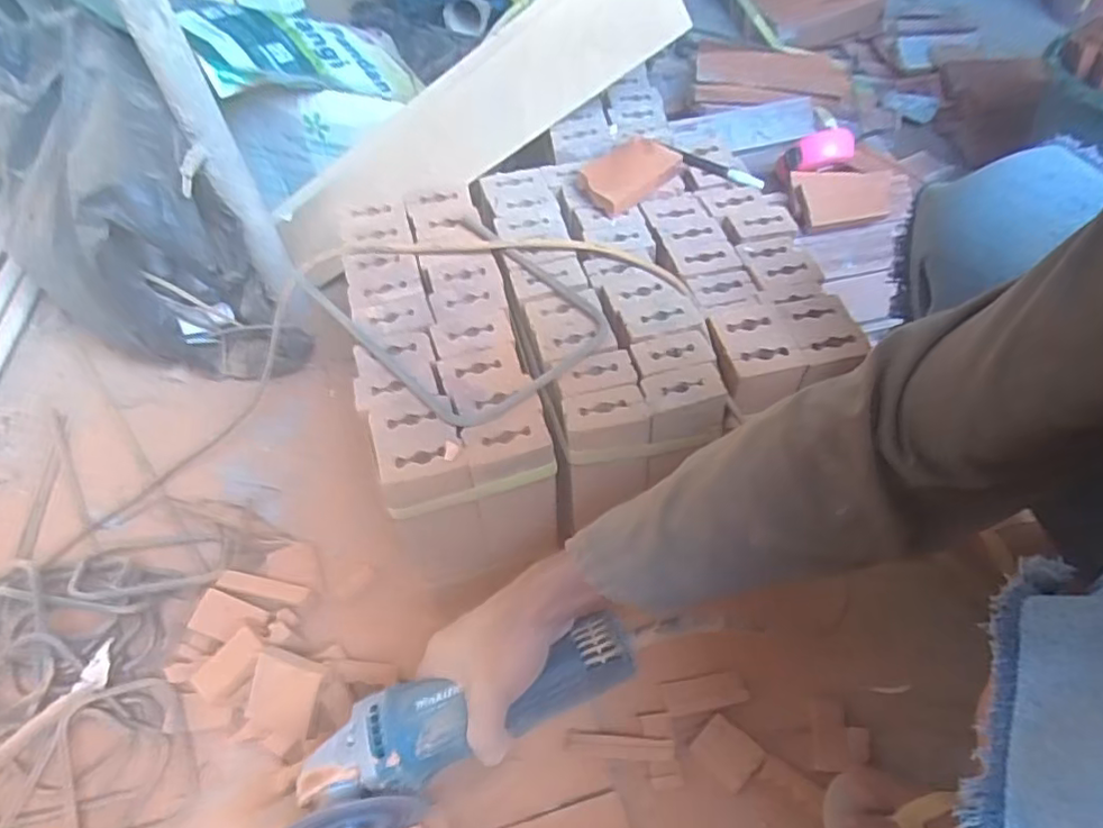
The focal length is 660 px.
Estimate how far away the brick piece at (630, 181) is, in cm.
66.3
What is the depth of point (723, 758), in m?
0.572
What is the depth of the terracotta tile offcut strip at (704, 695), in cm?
61.0
